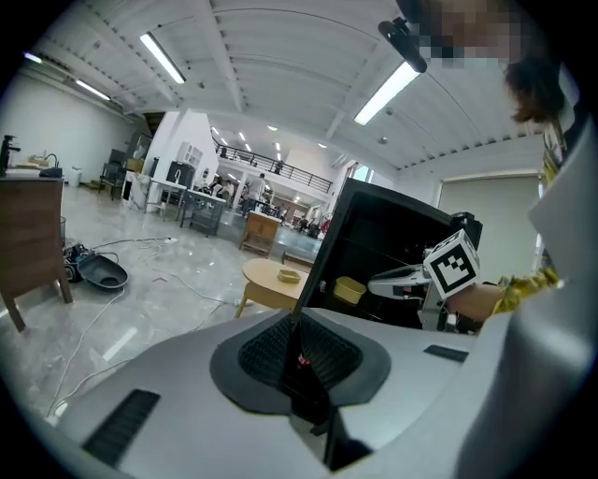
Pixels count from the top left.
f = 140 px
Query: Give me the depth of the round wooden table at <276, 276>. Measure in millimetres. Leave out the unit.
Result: 978
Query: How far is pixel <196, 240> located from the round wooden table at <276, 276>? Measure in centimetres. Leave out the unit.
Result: 193.7
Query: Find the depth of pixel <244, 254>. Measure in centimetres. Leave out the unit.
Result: 242.5
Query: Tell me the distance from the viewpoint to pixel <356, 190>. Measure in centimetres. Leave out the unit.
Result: 38.0
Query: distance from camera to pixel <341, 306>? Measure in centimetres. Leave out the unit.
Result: 50.4
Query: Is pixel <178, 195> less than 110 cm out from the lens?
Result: no
